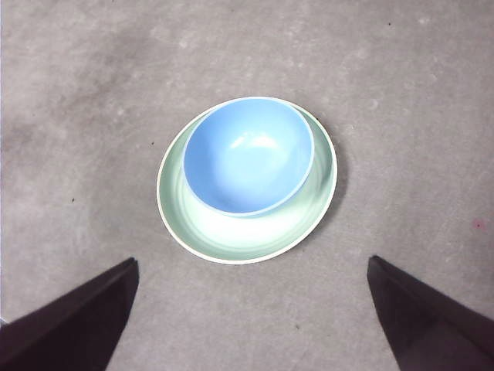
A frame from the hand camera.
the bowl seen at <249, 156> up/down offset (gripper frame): down 4.6 centimetres
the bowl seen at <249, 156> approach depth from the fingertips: 29.1 centimetres
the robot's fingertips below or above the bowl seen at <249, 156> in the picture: below
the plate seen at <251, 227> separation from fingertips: 24.9 centimetres
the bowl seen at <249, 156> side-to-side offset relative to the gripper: left 0.4 centimetres
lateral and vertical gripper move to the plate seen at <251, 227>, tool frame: left 0.2 centimetres; down 10.5 centimetres
